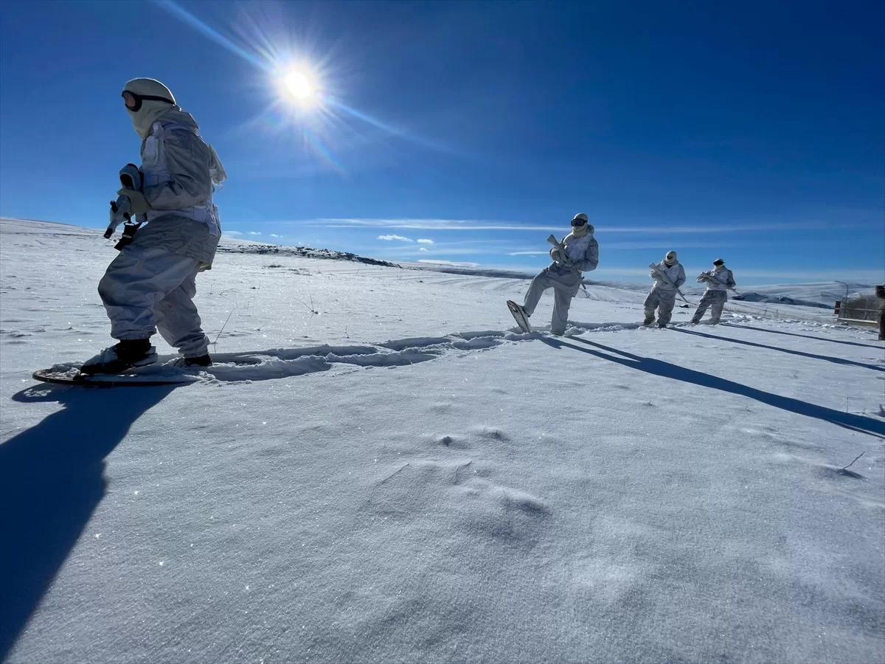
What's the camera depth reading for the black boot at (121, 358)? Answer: 2.54m
